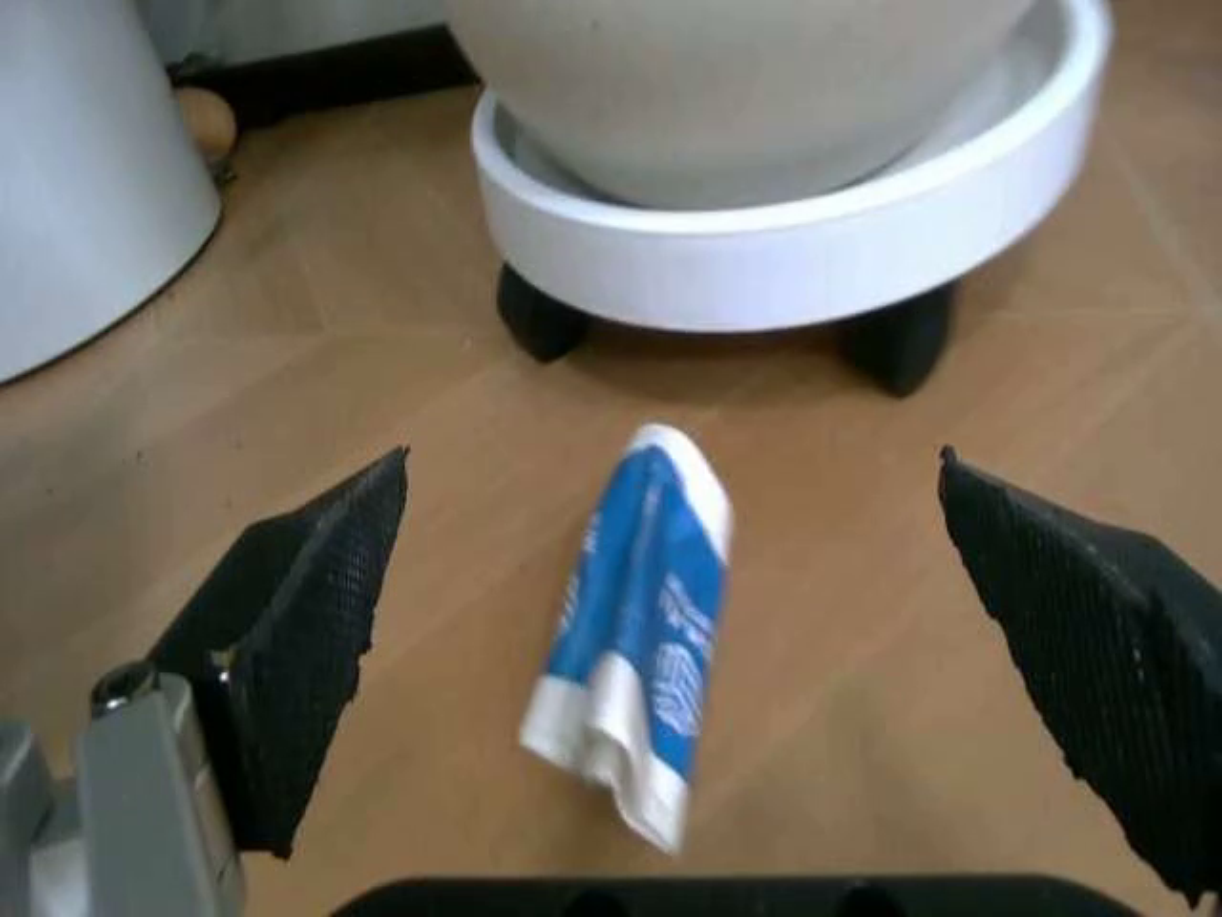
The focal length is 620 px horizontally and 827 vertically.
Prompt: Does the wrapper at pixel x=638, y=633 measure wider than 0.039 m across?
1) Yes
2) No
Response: 1) Yes

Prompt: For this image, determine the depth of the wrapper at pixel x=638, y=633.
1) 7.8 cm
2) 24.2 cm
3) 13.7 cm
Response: 2) 24.2 cm

